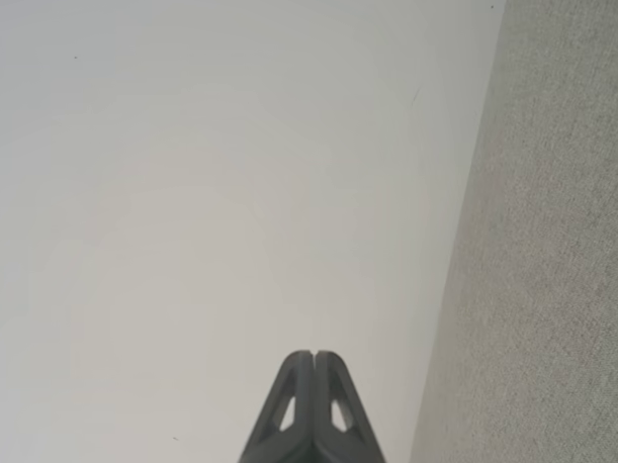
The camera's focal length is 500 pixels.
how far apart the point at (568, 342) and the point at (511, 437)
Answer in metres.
0.088
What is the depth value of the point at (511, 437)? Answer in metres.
0.285
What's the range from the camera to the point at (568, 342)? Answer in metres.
0.231
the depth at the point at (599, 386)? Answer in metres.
0.206
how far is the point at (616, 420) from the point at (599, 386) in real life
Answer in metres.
0.016
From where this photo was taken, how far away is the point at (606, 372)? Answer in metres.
0.202
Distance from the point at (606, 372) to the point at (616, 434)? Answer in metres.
0.025
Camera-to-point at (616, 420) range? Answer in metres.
0.194
